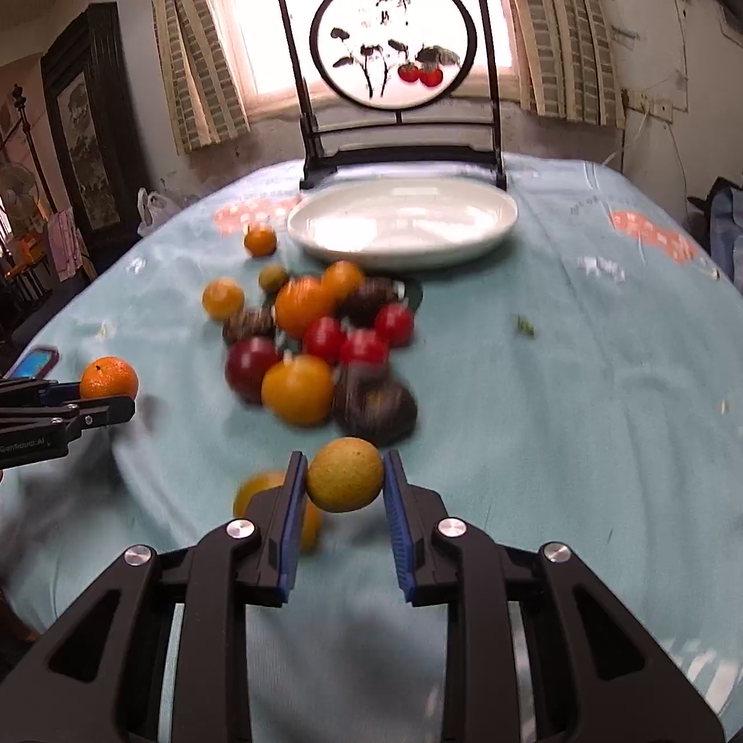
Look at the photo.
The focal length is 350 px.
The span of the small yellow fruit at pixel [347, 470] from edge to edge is 2.4 cm.
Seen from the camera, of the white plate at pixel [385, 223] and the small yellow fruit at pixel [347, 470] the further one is the white plate.
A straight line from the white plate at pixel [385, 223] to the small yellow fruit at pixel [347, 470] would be 35.4 cm long.
